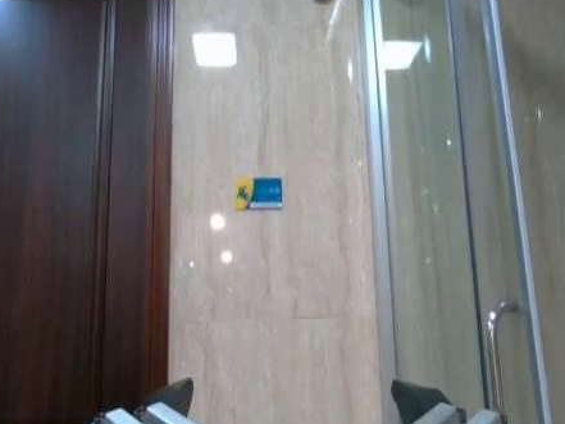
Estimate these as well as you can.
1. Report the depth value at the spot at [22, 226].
1044 millimetres
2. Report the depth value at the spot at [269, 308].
965 millimetres
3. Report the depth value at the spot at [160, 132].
1016 millimetres
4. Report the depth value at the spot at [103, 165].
1099 millimetres
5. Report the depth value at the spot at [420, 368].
896 millimetres
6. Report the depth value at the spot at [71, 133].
1111 millimetres
